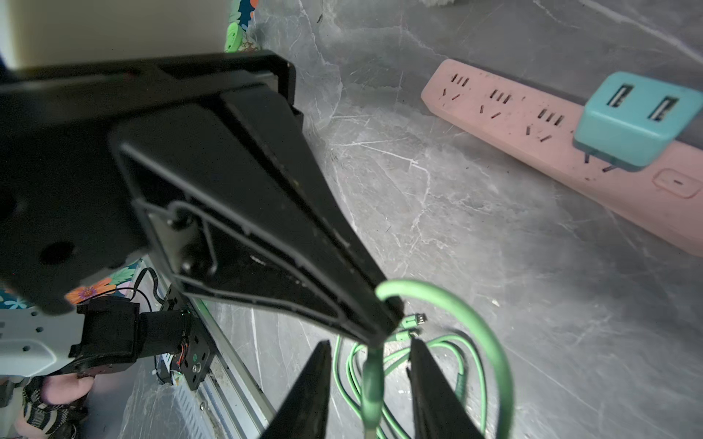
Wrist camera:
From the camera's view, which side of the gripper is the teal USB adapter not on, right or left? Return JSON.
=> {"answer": "left"}
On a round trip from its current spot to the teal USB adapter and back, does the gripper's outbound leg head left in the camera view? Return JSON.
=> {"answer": "no"}
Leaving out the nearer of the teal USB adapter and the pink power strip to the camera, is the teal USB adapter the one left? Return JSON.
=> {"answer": "no"}
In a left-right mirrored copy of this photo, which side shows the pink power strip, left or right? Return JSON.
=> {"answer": "left"}
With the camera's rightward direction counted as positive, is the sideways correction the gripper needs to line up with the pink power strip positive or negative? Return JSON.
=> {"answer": "positive"}
